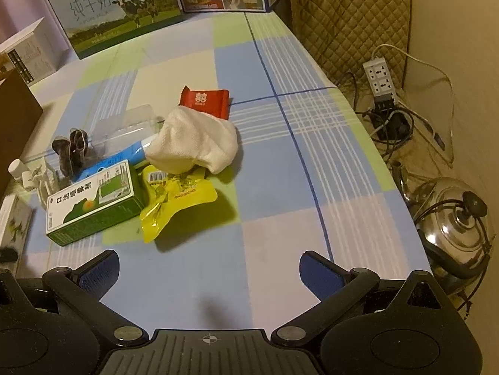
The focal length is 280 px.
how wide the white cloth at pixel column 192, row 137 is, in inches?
Roughly 3.2 inches.
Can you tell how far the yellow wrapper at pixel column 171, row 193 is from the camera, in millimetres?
Around 266 millimetres.
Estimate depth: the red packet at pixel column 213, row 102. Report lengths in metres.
Approximately 0.349 metres.
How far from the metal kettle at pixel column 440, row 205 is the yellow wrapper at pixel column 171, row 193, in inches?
17.1 inches or so.
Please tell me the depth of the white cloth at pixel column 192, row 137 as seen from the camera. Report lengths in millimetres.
The white cloth at pixel column 192, row 137 sits about 268 millimetres away.
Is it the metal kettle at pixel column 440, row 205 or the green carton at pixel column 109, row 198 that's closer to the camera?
Should be the green carton.
